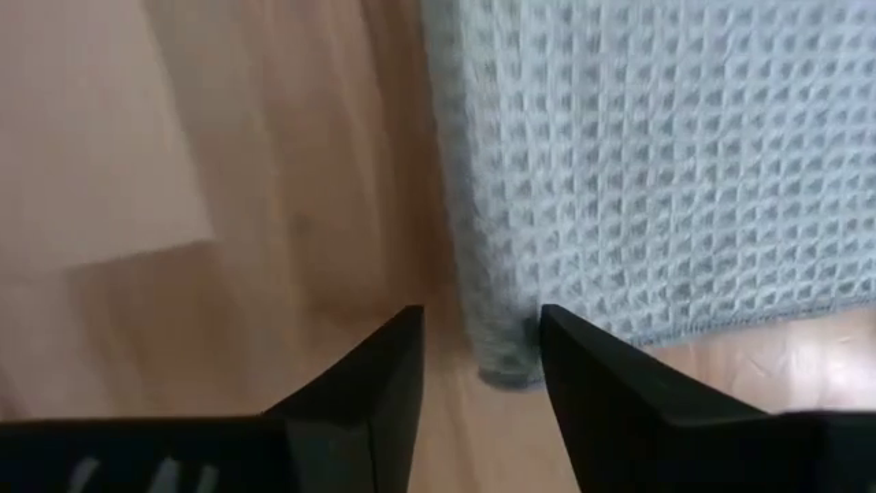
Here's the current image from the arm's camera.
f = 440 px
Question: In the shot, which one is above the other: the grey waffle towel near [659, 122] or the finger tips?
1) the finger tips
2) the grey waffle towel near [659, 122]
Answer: 2

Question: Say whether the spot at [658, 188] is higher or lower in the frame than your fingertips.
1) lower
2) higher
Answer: 2

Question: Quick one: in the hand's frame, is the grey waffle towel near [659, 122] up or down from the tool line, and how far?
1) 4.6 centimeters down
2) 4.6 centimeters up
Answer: 2

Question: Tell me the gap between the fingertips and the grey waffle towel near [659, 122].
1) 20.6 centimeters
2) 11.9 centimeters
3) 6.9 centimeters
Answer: 3

